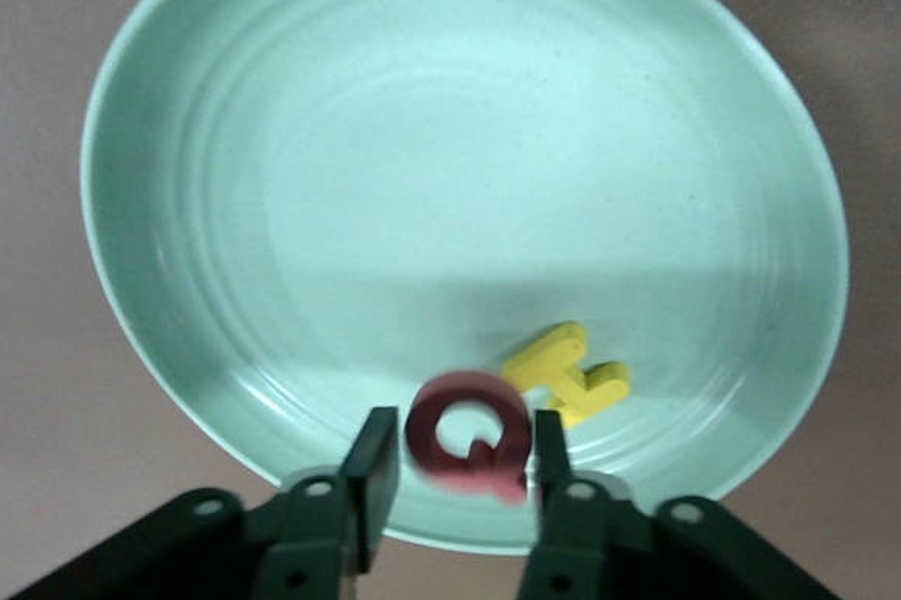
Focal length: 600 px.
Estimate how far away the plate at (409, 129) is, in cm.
14.5
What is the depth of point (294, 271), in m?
0.183
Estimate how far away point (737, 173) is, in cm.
14.4
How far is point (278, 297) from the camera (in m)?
0.188
